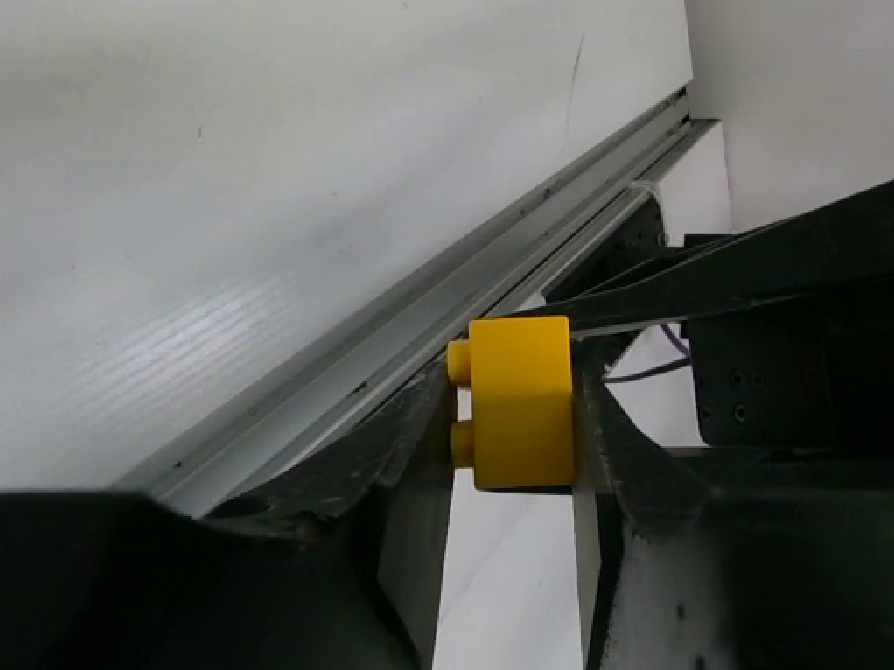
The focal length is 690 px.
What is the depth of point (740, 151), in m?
0.780
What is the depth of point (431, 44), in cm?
39.4
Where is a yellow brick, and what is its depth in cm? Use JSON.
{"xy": [520, 401], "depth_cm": 13.1}
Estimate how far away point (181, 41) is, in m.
0.275
